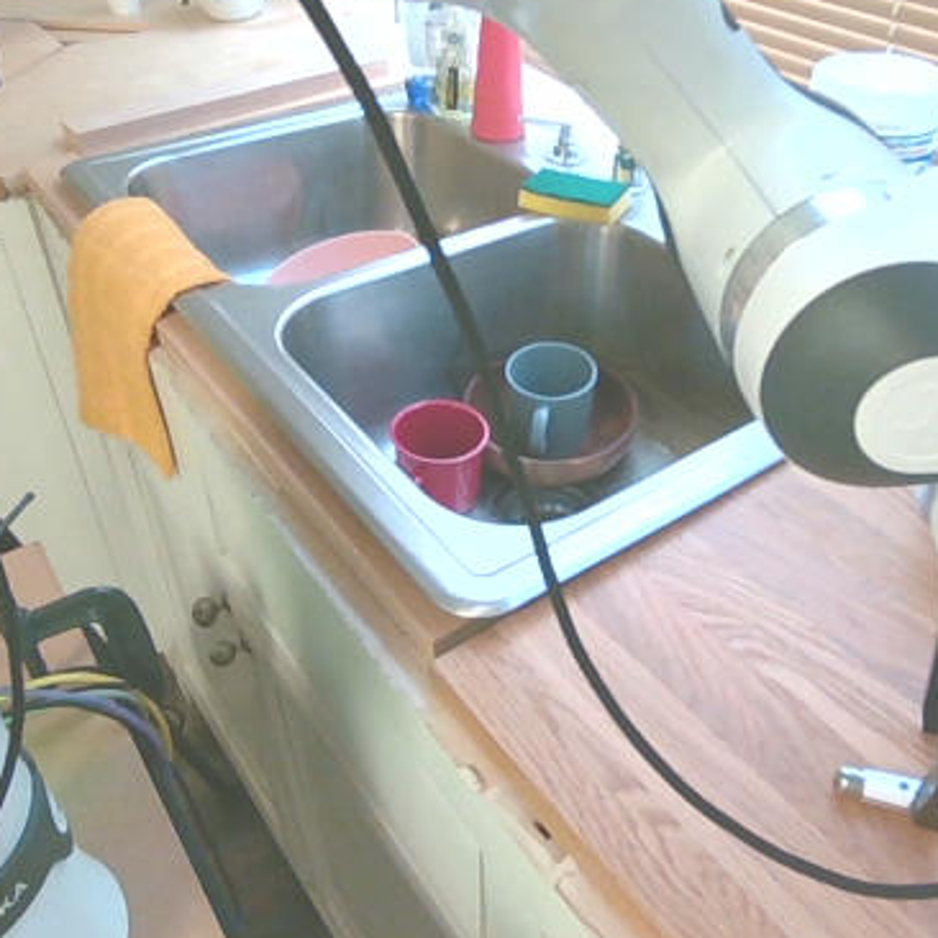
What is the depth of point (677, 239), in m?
0.406
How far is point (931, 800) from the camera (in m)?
0.450
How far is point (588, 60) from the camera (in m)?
0.359
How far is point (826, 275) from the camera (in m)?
0.302
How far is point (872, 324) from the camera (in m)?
0.294
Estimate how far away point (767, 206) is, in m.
0.347
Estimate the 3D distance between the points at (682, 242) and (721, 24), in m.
0.082
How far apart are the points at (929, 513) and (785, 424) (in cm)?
11.8
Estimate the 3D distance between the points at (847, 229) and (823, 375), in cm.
4.7
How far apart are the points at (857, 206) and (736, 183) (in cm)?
6.2
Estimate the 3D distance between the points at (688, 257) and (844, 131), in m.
0.073
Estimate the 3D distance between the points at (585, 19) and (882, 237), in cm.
12.7
